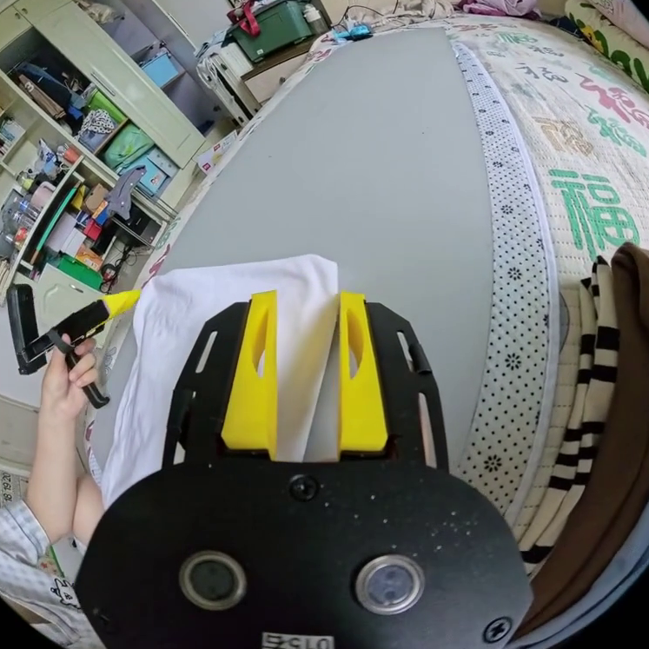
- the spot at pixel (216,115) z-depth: 2.33m.
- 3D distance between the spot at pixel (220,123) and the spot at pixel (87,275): 2.50m.
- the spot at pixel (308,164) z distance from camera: 0.37m.
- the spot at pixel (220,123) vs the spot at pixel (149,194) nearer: The spot at pixel (149,194).
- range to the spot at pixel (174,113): 1.76m.
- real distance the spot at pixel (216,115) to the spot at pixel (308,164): 3.47m.
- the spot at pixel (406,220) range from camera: 0.25m.
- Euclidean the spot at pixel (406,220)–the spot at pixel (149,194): 2.93m.
